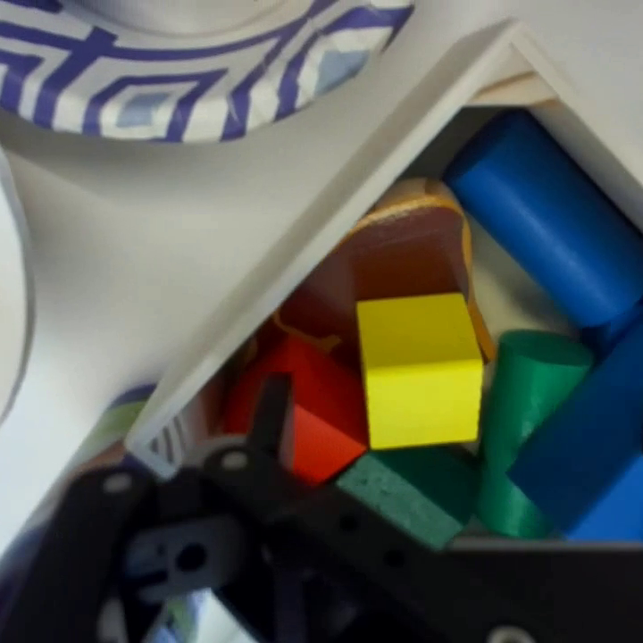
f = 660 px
[request] Determine whether the yellow cube seen at (416,329) is narrower than 4 cm. Return a boolean.
[reply] true
[request] please estimate depth for the plate seen at (95,77)
(in centimeters) Round it. Use a full sentence.
[reply] The plate seen at (95,77) sits 16 cm from the camera.
